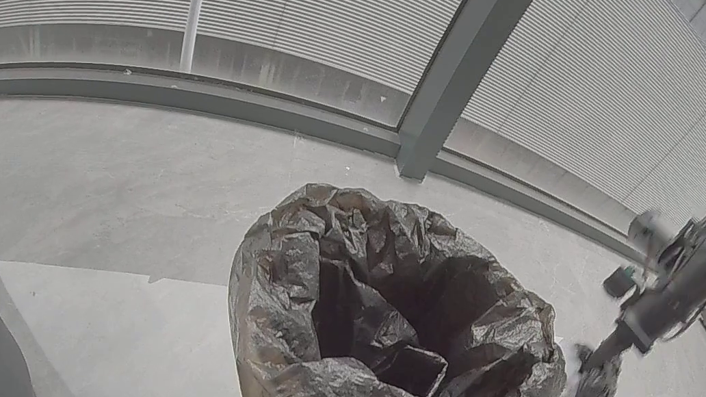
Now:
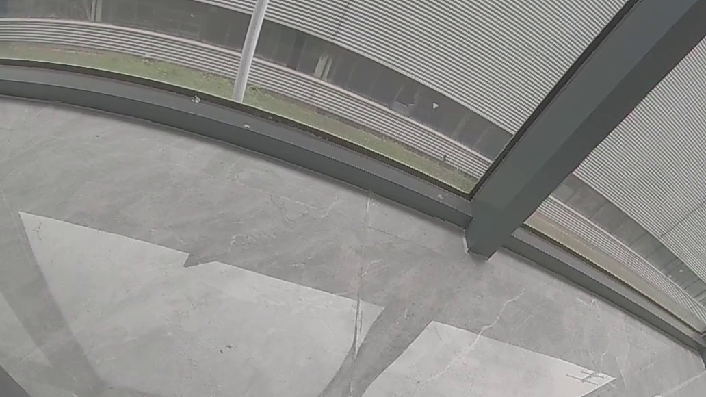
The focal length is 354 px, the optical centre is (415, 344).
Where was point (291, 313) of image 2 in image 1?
[216, 224]
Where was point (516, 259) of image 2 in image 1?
[450, 182]
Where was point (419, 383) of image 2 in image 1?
hidden
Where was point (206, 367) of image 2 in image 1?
[131, 268]
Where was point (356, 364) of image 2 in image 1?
hidden
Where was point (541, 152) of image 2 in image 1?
[451, 66]
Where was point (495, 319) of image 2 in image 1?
hidden
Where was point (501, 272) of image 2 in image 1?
[436, 193]
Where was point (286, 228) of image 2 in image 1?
[213, 162]
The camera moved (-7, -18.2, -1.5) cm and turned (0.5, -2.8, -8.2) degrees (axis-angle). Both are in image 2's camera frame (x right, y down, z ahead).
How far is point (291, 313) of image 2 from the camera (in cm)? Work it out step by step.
In image 1: (216, 224)
Lens distortion: too large to triangulate
Depth ~ 53.8 cm
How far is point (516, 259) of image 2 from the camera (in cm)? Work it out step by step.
In image 1: (450, 182)
Lens distortion: too large to triangulate
Depth ~ 96.1 cm
